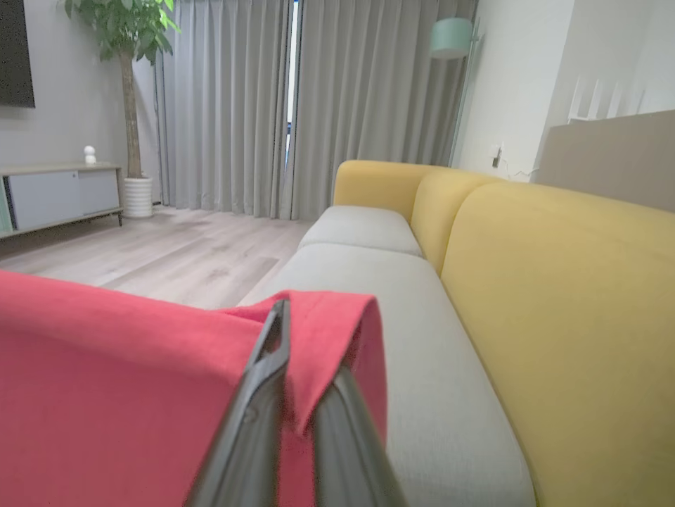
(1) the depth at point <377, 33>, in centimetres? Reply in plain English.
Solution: The camera is separated from point <377, 33> by 322.3 cm.
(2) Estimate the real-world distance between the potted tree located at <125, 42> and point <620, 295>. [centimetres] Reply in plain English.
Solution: A string stretched from the potted tree located at <125, 42> to point <620, 295> would measure 350.7 cm.
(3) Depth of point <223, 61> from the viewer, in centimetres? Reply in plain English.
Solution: Looking through the camera, point <223, 61> is about 338.8 cm away.
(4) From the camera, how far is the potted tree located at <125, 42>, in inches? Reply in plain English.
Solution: The distance between the lens and the potted tree located at <125, 42> is 106.0 in.
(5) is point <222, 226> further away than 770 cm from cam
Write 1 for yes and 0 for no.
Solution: 0
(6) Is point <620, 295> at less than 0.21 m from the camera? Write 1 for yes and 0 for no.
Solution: 0
